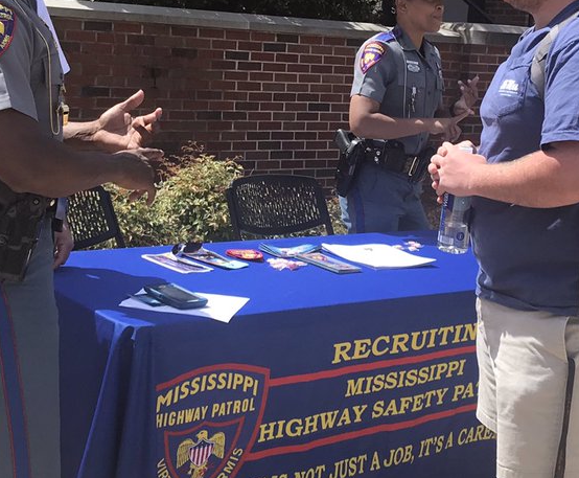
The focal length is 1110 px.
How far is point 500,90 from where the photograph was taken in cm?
250

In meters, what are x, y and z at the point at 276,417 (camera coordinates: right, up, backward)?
(-0.04, -0.54, -3.36)

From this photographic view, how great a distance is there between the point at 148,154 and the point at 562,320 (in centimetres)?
105

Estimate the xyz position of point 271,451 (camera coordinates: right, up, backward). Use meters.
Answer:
(-0.05, -0.64, -3.38)

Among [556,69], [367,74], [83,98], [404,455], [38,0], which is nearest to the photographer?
[556,69]

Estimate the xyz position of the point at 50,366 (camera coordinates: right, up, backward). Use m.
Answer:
(-0.53, -0.29, -2.55)

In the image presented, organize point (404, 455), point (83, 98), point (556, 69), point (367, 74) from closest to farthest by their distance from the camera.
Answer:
1. point (556, 69)
2. point (404, 455)
3. point (367, 74)
4. point (83, 98)

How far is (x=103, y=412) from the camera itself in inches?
120

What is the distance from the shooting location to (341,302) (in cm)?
340

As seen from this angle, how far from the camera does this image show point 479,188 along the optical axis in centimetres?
240

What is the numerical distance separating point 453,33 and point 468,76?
41cm

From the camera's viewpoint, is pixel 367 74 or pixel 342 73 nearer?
pixel 367 74

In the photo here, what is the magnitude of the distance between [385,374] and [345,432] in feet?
0.73

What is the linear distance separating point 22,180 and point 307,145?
22.3 ft

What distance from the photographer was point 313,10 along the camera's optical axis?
911cm

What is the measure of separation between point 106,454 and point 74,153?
1028mm

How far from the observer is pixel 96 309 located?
10.4 feet

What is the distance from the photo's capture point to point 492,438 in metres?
4.05

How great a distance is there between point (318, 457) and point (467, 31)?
690 cm

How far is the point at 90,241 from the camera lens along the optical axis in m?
4.76

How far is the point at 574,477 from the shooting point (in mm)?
2465

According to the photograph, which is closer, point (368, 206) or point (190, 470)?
point (190, 470)

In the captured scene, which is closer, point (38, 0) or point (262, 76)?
point (38, 0)
